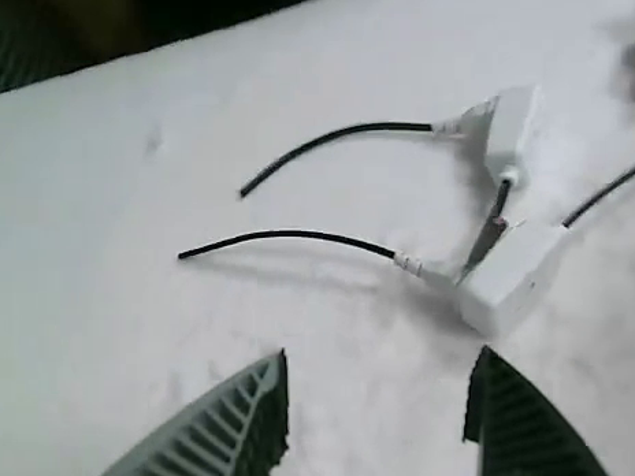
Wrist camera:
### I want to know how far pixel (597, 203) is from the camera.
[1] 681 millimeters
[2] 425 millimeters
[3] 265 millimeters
[3] 265 millimeters

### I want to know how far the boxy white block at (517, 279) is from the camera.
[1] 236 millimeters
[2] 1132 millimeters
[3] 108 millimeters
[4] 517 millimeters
[1] 236 millimeters

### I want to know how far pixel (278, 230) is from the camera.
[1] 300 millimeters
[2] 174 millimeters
[1] 300 millimeters

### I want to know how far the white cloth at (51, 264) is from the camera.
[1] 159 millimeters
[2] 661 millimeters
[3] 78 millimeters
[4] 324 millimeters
[4] 324 millimeters

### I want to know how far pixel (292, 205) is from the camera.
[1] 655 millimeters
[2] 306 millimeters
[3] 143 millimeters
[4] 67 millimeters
[2] 306 millimeters

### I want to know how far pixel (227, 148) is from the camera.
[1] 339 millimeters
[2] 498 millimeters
[1] 339 millimeters

